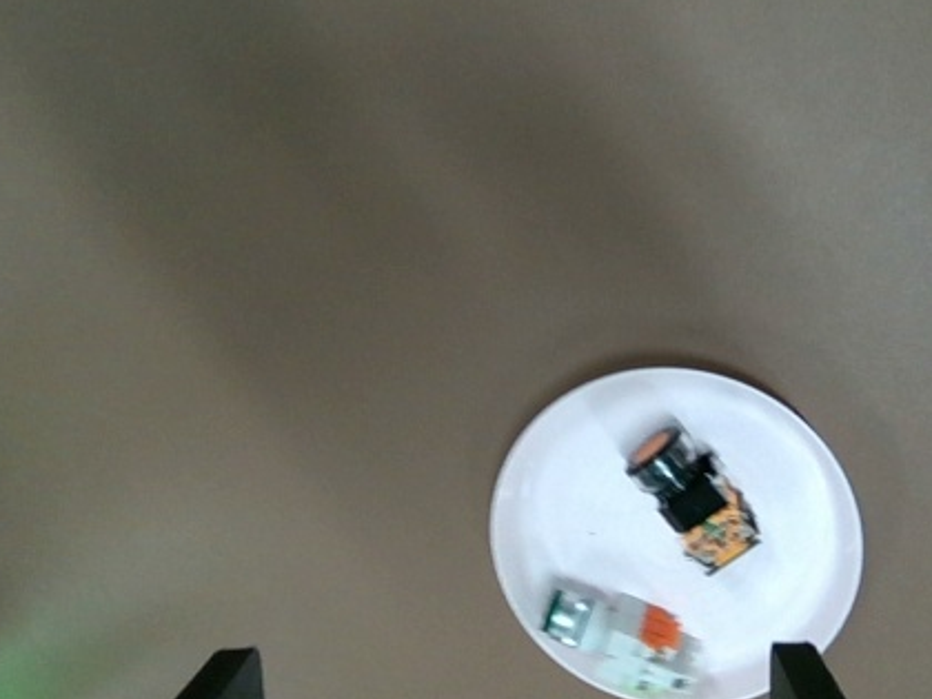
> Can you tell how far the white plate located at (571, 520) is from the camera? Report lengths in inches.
17.8
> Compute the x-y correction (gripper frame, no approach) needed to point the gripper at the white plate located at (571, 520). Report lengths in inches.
0.5 to the right and 2.5 down
